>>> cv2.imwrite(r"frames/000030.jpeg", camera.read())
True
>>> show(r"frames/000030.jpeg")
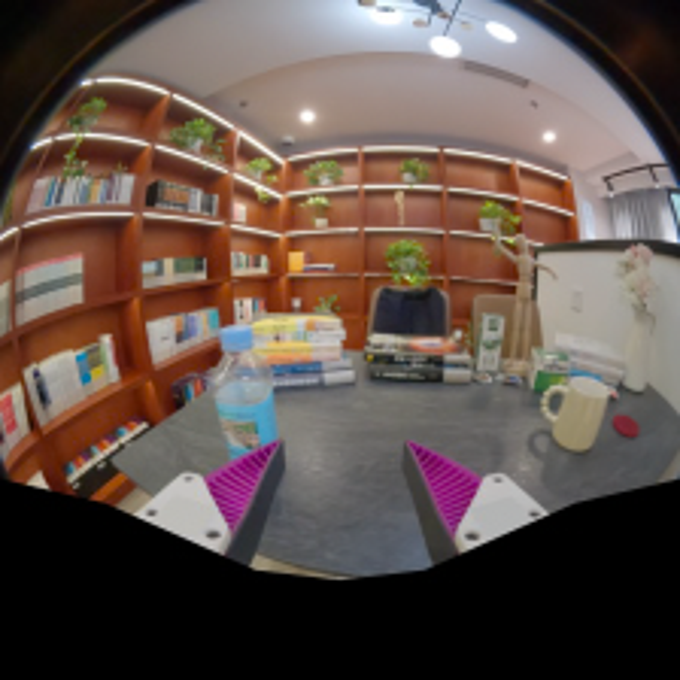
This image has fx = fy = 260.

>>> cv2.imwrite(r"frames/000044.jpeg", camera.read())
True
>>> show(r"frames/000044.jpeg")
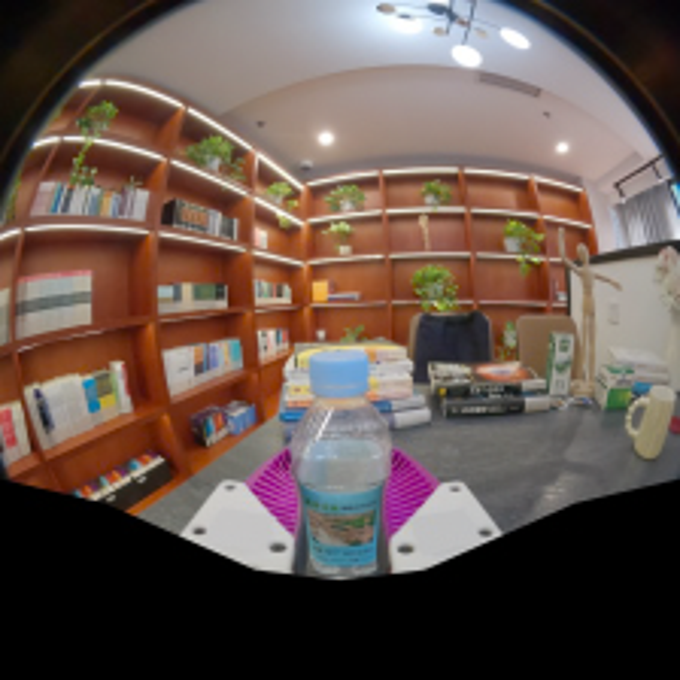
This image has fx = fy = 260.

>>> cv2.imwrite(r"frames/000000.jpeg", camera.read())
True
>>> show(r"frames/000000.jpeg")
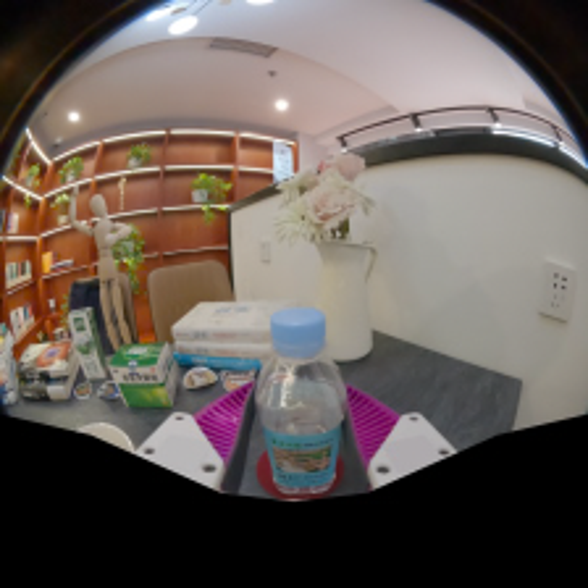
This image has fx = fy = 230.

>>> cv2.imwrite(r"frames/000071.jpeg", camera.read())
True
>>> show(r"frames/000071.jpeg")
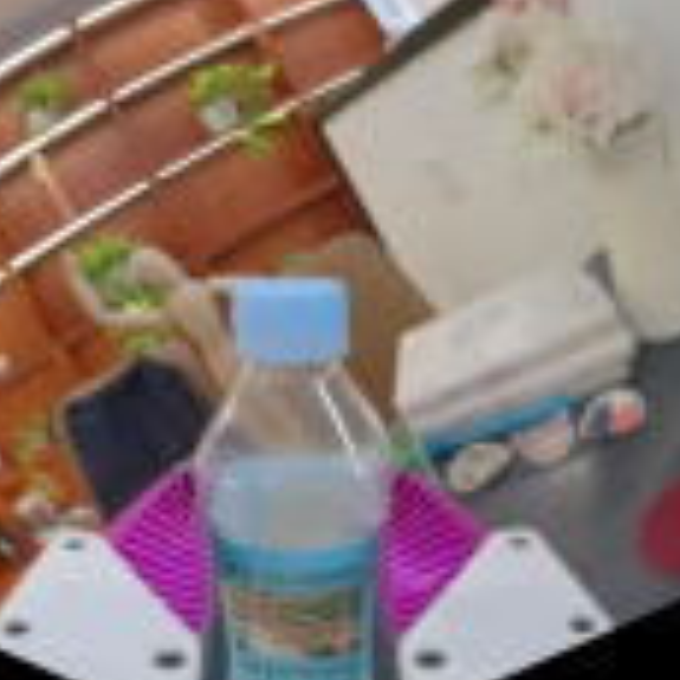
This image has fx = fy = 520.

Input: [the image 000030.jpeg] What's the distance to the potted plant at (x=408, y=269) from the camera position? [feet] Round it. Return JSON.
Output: {"result_ft": 7}
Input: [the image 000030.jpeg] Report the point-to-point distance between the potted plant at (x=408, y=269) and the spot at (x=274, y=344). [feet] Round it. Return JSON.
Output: {"result_ft": 7}
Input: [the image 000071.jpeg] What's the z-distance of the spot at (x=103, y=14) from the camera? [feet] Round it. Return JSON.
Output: {"result_ft": 6}
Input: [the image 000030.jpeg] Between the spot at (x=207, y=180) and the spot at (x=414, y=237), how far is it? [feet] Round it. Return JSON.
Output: {"result_ft": 6}
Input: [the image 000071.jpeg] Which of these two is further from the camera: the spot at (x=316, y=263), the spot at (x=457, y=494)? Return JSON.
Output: {"result": "spot at (x=316, y=263)"}
